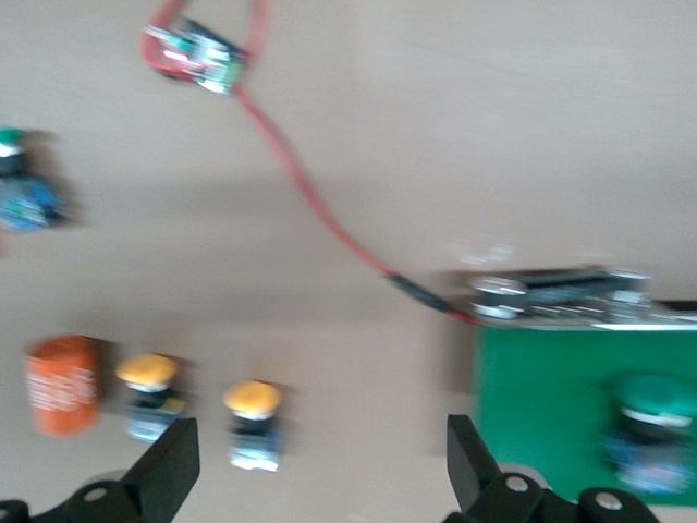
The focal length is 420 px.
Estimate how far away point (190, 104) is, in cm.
32.5
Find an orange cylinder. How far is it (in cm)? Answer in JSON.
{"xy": [65, 384], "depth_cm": 36.9}
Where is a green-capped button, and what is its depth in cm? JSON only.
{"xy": [650, 420], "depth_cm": 29.8}
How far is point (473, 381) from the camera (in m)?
0.38
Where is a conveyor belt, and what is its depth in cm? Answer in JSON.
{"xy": [566, 404], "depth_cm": 30.1}
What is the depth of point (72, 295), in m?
0.39
